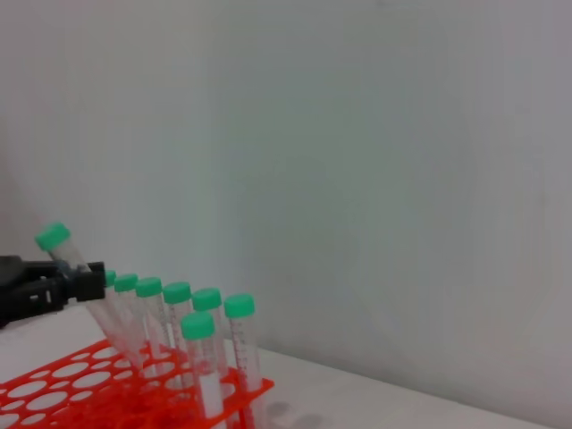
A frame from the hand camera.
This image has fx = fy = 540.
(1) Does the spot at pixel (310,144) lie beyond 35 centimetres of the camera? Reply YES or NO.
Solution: YES
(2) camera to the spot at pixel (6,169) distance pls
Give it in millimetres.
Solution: around 882 millimetres
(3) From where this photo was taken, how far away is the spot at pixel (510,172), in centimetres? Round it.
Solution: around 39 centimetres
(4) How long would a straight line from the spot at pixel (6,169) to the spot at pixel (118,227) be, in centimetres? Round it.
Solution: around 29 centimetres
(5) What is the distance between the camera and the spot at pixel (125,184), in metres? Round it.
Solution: around 0.69 metres
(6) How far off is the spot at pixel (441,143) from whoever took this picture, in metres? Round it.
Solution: around 0.42 metres
